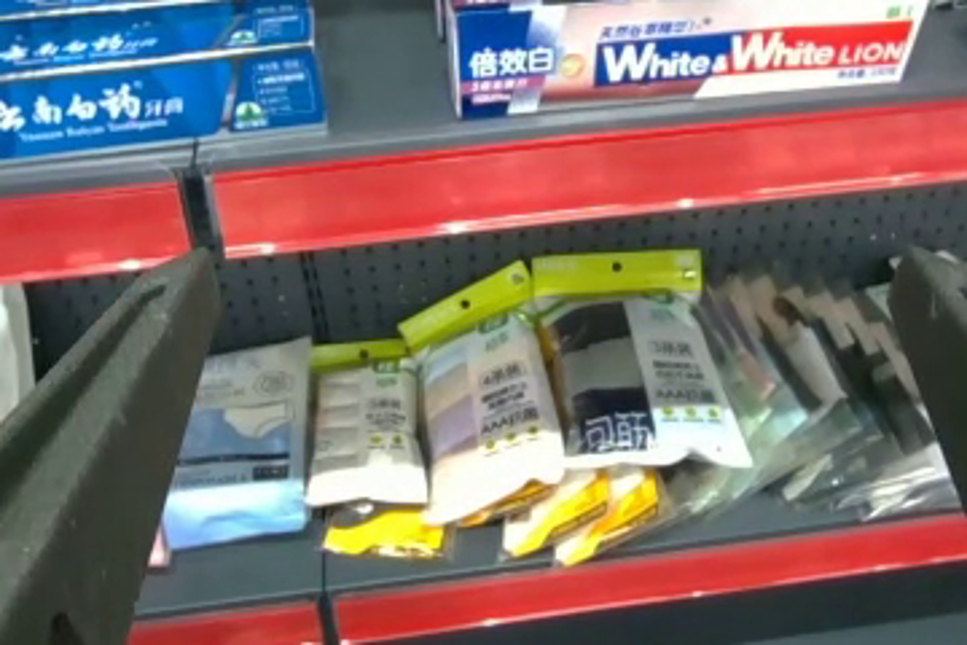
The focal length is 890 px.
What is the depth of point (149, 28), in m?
0.414
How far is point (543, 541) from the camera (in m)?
0.697
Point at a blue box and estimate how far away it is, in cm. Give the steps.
Pixel: (116, 92)
Edges: (107, 36), (120, 148)
Size in the image = sqrt((120 - 107)**2 + (148 - 36)**2) = 113 px
Physical size ~ 5.0 cm
Depth = focal length * physical size / size in the image = 890 * 5.0 / 113 = 39.4 cm
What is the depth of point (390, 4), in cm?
52.9
